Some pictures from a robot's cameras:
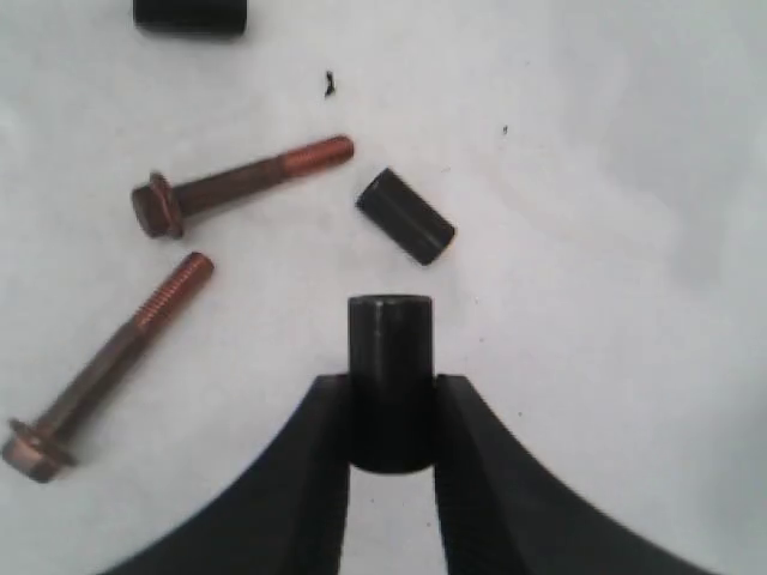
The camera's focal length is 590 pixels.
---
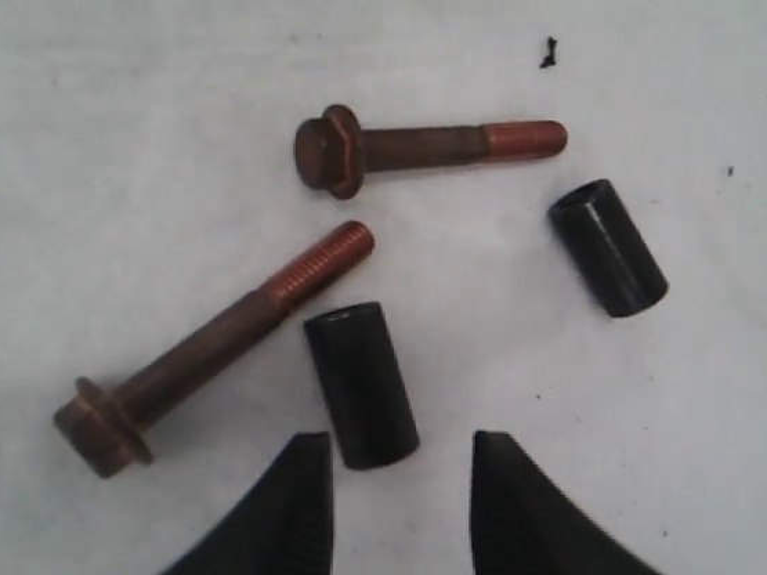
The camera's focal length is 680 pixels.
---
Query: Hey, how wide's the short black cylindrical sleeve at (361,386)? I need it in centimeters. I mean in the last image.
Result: Roughly 1.7 centimetres
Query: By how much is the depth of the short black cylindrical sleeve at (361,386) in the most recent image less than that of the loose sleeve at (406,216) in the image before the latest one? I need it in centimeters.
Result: 7.2 centimetres
